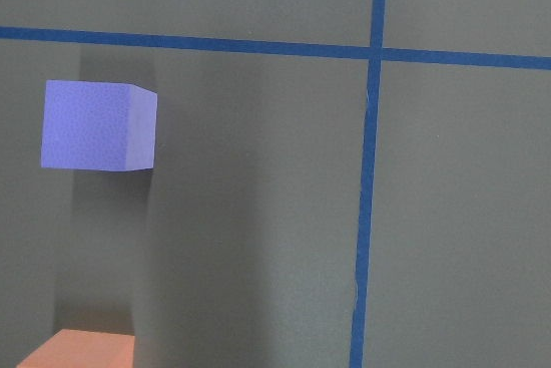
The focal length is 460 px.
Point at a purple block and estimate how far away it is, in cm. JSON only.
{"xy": [99, 124], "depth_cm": 31.8}
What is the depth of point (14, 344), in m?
0.38
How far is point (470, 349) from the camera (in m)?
0.36
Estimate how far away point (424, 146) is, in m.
0.37
